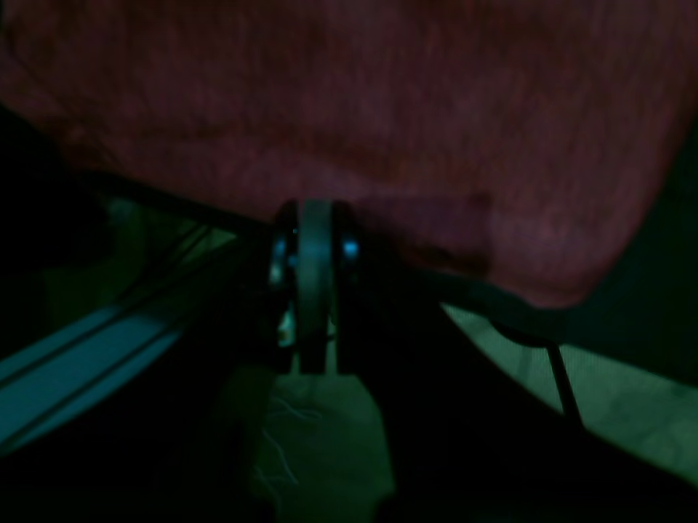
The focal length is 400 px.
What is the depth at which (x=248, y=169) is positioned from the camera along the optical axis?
134mm

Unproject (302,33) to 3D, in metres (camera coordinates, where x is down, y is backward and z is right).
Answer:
(-0.066, -0.115, -0.014)

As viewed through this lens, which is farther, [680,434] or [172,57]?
[680,434]

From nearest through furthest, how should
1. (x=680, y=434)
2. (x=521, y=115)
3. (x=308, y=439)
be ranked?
(x=521, y=115), (x=680, y=434), (x=308, y=439)

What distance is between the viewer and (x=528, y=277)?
4.73 inches

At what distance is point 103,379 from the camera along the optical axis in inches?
7.11

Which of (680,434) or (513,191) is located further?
(680,434)

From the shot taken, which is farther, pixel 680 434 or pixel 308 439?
pixel 308 439

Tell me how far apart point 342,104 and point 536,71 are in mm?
52

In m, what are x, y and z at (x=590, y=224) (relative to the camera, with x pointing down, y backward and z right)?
(-0.010, -0.111, 0.064)

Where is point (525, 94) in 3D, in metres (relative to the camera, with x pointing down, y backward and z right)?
(-0.044, -0.107, 0.046)

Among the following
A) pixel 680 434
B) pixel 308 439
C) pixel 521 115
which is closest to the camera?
pixel 521 115

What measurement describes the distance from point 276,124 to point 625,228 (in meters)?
0.10

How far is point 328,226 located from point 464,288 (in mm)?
70

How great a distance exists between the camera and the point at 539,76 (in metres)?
0.10

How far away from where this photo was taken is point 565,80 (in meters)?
0.10

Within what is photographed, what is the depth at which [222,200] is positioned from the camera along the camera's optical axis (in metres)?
0.14

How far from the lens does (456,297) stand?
14.7cm

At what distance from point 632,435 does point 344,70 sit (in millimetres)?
1119

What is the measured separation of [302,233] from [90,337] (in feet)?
0.57

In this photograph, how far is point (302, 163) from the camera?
5.09 inches

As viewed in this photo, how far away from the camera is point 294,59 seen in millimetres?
118

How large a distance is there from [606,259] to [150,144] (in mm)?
148
